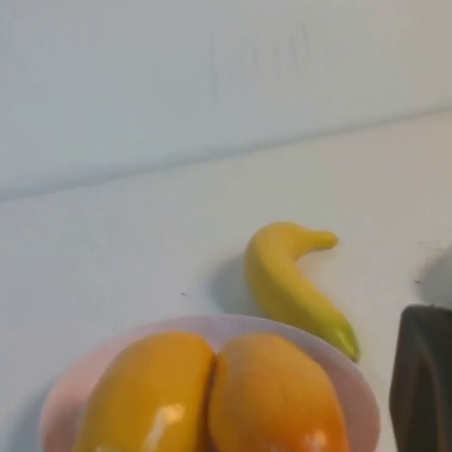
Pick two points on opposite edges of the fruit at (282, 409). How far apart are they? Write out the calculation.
True size ≈ 6.3 cm
Edge pixels: (208, 409), (340, 409)
Apparent size = 340 - 208 = 132 px
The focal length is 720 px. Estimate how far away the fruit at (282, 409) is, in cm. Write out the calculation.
Depth = focal length × true size / apparent size = 720 × 6.3 / 132 = 34.4 cm
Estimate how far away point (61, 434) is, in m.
0.402
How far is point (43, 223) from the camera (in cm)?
71.7
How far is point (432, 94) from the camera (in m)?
0.910
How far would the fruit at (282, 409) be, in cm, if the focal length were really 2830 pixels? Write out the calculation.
Depth = focal length × true size / apparent size = 2830 × 6.3 / 132 = 135.1 cm
